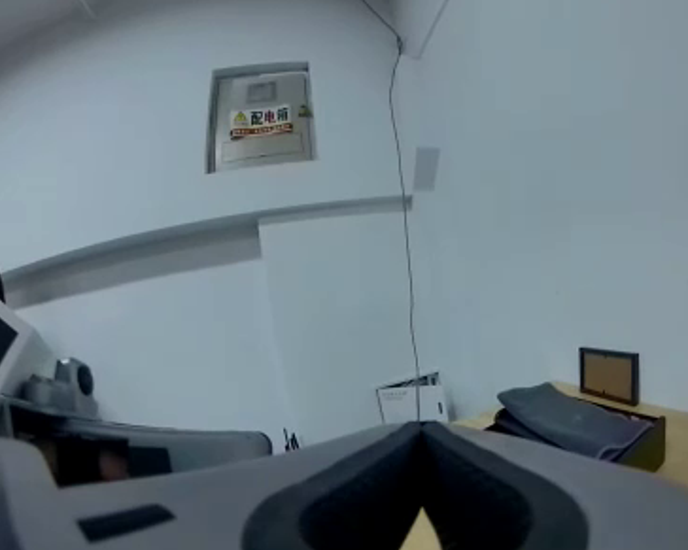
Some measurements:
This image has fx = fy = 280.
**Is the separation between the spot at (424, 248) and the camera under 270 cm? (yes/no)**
yes

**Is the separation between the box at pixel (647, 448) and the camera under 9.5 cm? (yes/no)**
no

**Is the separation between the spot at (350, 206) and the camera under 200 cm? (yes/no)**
yes

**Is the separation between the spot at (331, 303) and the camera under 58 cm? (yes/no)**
no

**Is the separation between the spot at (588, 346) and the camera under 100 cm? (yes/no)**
yes

